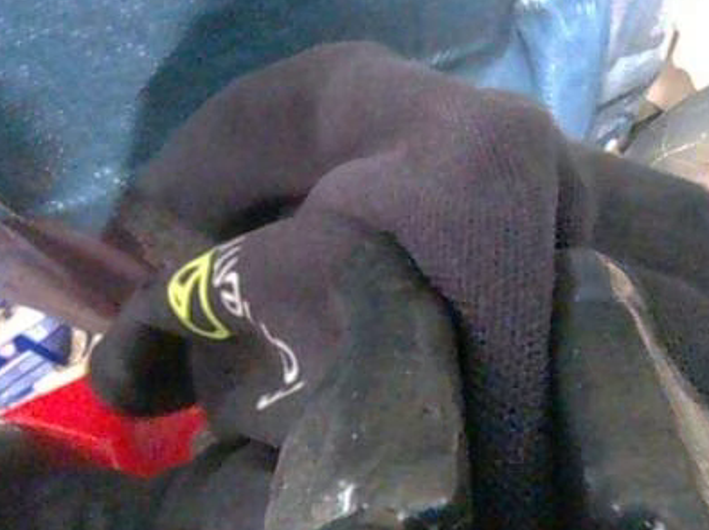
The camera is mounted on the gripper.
Report the depth value at the spot at [524, 123].
(1) 178 mm
(2) 90 mm
-> 2
Quick check: how far is the spot at [321, 61] from the spot at [108, 112]?
(1) 279 mm
(2) 144 mm
(3) 75 mm
-> 2
What's the depth of the spot at [319, 507] in this frame?
(1) 60 mm
(2) 32 mm
-> 1
